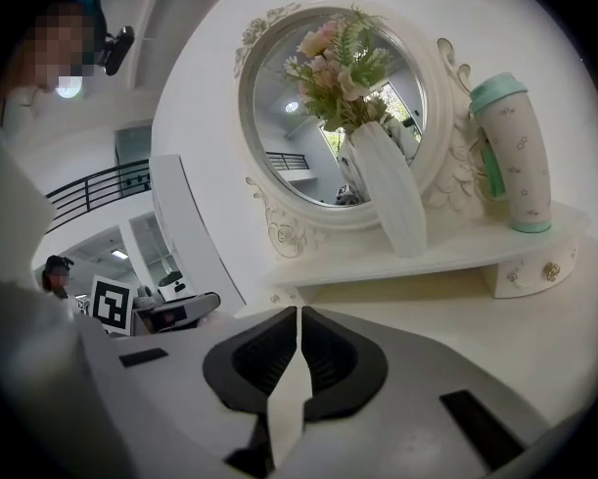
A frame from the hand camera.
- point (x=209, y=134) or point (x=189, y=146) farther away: Point (x=189, y=146)
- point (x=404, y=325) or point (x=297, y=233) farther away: Point (x=297, y=233)
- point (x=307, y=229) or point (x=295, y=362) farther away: Point (x=307, y=229)
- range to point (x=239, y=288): 40.2 inches
